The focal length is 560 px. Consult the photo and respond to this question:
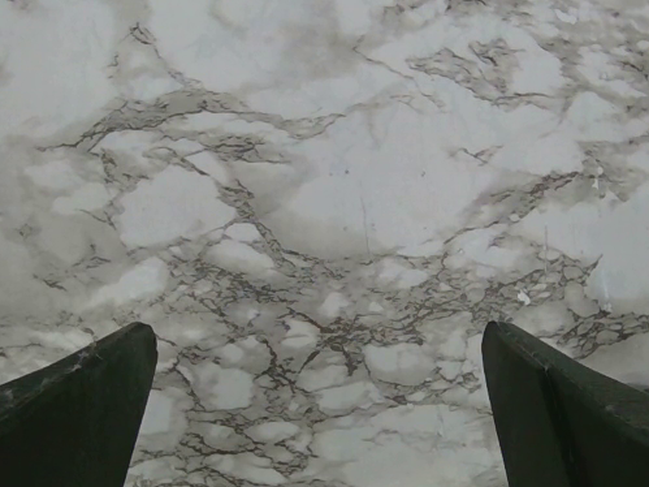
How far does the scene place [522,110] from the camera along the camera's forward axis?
1.106 ft

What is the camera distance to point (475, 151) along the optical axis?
0.329 metres

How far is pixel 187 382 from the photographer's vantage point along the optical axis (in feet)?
0.940

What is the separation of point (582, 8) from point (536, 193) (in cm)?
12.7

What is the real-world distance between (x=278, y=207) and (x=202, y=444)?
0.421 ft

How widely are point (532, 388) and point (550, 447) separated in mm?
13

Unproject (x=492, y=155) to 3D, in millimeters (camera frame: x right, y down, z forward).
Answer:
(99, -52, 330)

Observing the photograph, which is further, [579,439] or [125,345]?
[125,345]

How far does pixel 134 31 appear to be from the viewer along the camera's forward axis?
0.306 meters

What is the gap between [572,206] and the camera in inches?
13.15

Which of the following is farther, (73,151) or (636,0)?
(636,0)

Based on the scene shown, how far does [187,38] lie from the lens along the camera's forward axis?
1.018ft

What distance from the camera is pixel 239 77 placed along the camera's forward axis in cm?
31.2

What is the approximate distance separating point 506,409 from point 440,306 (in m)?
0.186

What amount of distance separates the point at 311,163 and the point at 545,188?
141 millimetres

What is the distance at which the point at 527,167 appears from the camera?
1.092 ft

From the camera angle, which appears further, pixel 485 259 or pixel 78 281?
pixel 485 259

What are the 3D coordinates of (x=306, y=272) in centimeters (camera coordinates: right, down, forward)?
(-1.0, 1.6, 30.3)

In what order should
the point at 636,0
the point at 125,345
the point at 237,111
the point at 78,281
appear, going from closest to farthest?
the point at 125,345
the point at 78,281
the point at 237,111
the point at 636,0

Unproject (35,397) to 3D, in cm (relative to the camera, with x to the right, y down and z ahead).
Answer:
(-4.8, 2.5, 9.3)

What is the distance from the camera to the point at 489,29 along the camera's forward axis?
34.1cm

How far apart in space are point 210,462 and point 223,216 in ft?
0.414

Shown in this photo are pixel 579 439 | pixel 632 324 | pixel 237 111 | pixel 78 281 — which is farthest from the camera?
pixel 632 324
